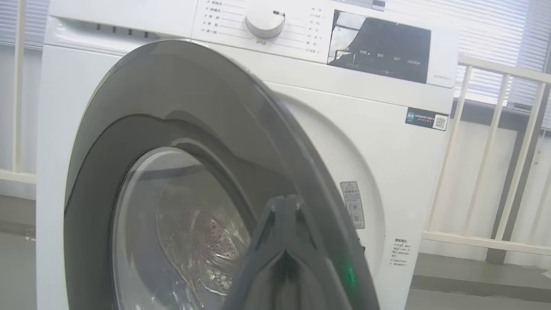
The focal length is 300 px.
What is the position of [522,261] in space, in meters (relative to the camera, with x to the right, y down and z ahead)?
(1.233, 0.534, 1.380)

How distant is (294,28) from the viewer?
1.388ft

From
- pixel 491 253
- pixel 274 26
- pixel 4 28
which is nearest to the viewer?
pixel 274 26

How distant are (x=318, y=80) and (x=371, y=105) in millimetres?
88

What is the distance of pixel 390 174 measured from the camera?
45.0 centimetres

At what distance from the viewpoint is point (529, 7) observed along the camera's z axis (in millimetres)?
1158

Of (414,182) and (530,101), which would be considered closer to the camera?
(414,182)

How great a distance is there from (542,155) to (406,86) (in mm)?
1241

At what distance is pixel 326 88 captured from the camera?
0.431m

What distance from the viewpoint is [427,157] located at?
447 mm

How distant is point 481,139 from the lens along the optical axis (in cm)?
123.1

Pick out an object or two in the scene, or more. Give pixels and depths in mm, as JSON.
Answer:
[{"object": "white railing", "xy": [512, 180], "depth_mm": 1235}]

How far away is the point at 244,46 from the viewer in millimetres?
423

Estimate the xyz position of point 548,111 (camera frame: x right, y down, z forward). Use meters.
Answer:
(1.157, -0.183, 1.157)

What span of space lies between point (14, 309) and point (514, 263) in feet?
6.661

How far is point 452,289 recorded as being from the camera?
49.47 inches

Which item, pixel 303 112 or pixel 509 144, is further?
pixel 509 144

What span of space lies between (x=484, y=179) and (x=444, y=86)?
42.36 inches
